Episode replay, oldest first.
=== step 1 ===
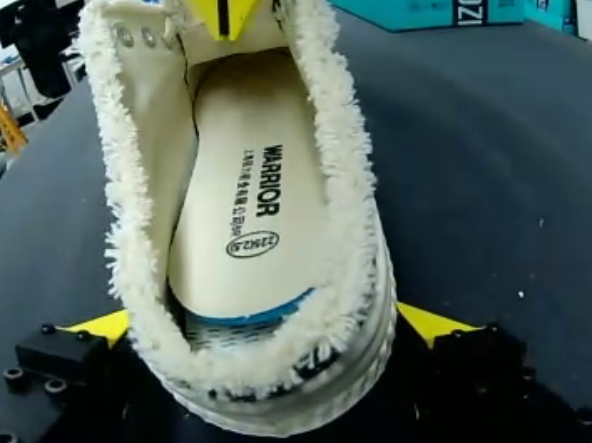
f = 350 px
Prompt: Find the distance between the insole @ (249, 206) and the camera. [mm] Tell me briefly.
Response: Somewhere near 95 millimeters.

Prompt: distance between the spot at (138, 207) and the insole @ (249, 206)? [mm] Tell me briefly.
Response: I'd say 31 millimeters.

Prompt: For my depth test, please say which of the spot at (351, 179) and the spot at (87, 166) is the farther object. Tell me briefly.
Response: Probably the spot at (87, 166).

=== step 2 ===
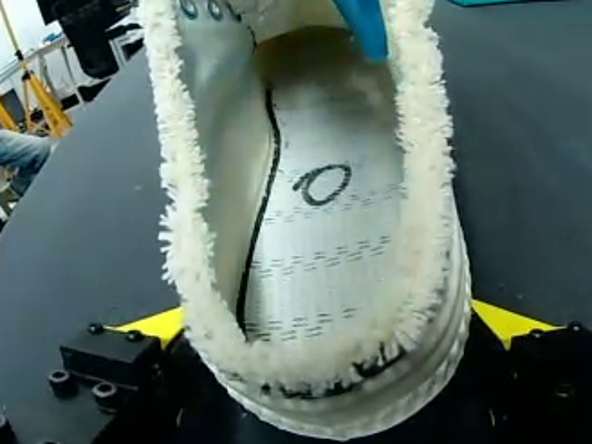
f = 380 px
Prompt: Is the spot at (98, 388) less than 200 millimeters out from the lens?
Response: Yep.

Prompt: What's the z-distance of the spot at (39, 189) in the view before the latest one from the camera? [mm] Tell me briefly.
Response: Roughly 206 millimeters.

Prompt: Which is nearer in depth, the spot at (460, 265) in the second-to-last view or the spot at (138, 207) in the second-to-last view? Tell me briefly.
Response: Should be the spot at (138, 207) in the second-to-last view.

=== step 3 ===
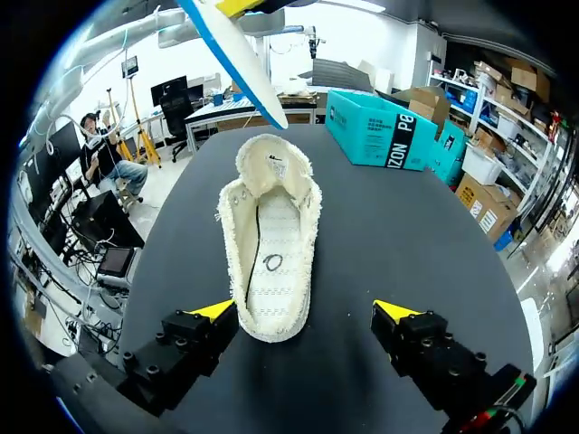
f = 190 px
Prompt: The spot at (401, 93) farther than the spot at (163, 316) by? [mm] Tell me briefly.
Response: 1519 millimeters.

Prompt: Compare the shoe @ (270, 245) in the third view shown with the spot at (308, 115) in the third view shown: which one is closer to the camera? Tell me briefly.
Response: Looks like the shoe @ (270, 245) in the third view shown.

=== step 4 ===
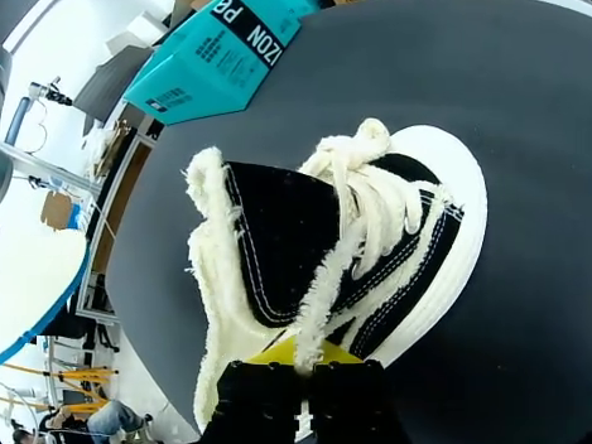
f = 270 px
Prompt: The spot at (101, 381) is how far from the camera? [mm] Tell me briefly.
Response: Approximately 2047 millimeters.

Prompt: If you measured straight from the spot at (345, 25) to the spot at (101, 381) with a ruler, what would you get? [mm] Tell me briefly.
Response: Around 3619 millimeters.

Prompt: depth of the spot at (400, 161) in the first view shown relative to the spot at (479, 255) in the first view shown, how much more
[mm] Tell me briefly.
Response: About 50 millimeters further away.

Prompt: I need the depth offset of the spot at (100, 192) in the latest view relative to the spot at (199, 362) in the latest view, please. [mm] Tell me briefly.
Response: Approximately 751 millimeters.

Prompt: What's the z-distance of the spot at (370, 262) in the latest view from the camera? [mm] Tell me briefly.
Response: About 157 millimeters from the camera.

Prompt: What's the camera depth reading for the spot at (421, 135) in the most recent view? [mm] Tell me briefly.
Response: Estimated at 190 millimeters.

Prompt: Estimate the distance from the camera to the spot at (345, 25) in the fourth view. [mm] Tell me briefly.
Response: Somewhere near 335 millimeters.

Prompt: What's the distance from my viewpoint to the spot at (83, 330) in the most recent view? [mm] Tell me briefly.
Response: Its depth is about 1822 millimeters.

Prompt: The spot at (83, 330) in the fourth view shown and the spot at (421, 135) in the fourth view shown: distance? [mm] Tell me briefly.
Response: The distance is about 2943 millimeters.

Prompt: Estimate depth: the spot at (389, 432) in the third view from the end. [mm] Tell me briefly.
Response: The depth is 83 millimeters.

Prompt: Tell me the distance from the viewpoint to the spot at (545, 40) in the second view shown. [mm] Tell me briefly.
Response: Roughly 233 millimeters.

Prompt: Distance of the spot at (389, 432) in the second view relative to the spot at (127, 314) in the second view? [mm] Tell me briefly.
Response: Close to 106 millimeters.

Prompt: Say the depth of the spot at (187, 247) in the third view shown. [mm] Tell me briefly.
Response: It's about 248 millimeters away.

